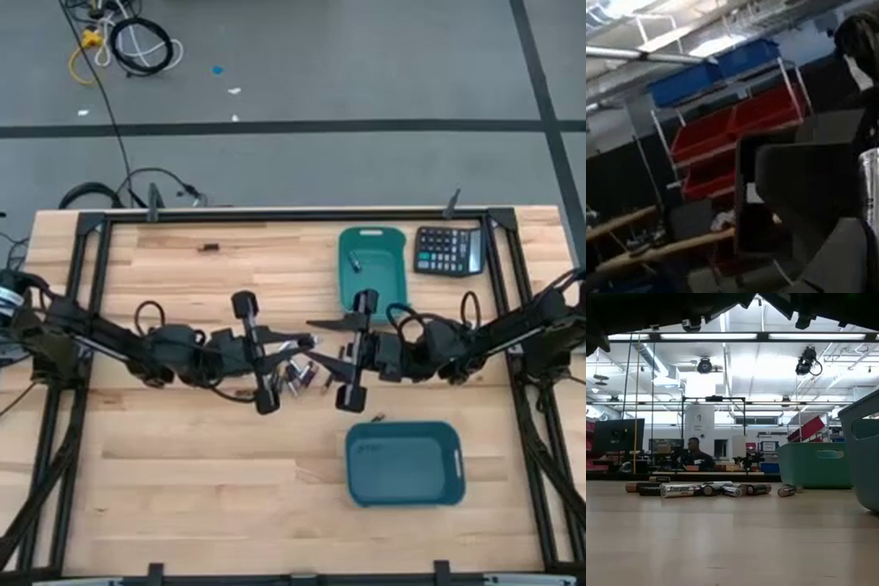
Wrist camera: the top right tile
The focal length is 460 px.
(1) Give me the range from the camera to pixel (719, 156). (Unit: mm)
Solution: 3712 mm
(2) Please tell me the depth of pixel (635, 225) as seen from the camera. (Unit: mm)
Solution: 3659 mm
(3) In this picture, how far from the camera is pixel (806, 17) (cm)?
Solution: 458.5 cm
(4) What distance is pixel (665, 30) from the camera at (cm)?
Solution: 491.0 cm
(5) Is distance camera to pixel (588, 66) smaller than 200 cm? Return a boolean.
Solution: false
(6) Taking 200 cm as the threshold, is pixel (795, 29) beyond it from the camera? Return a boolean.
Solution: true
